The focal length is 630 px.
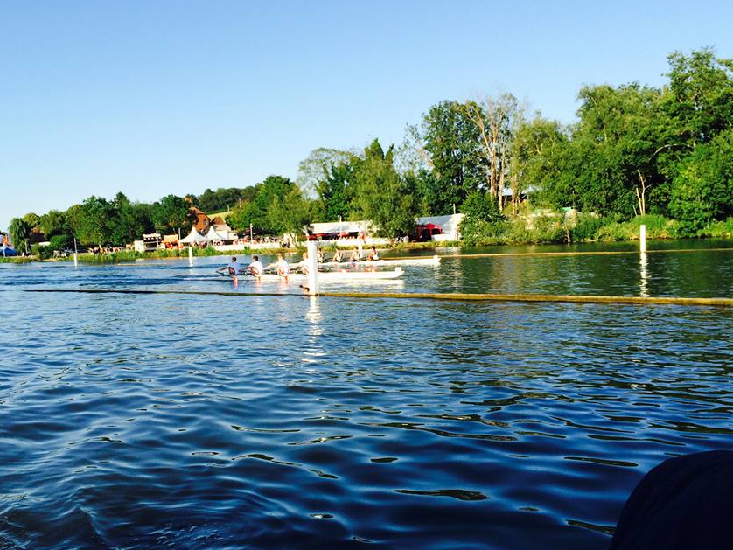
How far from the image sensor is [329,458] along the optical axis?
6356mm

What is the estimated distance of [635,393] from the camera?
8461 mm

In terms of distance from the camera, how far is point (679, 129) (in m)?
67.1

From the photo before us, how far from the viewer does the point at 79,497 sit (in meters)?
5.54

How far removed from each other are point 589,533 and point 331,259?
45.2 metres

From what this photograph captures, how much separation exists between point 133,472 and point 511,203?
77.0 metres

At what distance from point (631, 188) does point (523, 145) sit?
13.4m

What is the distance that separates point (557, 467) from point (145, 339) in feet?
39.6

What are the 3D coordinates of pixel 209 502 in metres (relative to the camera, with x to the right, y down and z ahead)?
(-1.33, 1.92, 5.34)

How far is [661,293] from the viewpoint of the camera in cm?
2013

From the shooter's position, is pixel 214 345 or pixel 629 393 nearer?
pixel 629 393

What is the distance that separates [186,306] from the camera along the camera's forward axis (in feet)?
77.9

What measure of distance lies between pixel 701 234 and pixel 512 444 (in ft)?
208

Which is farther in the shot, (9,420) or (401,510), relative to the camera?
(9,420)

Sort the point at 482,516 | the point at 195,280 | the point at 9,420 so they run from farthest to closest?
1. the point at 195,280
2. the point at 9,420
3. the point at 482,516

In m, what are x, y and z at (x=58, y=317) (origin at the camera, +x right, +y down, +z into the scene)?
(-10.76, 1.50, 21.85)

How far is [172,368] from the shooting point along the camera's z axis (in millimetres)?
11527

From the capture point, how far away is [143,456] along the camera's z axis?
6.62 m

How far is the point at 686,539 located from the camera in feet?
3.25

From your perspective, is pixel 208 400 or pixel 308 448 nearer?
pixel 308 448

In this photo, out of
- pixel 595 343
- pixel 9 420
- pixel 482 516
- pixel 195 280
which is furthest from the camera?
pixel 195 280

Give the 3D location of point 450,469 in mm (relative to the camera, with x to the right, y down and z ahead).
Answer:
(775, 1817, 5935)

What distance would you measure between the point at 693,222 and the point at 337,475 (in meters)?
65.1
